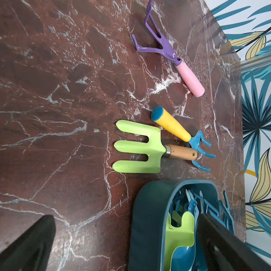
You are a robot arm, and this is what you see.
Along the gripper's forward direction, how far do the fingertips have left to the box at pixel (147, 211)?
Answer:
About 65 mm
To center the gripper on the box at pixel (147, 211), go left or right?
Answer:
Right
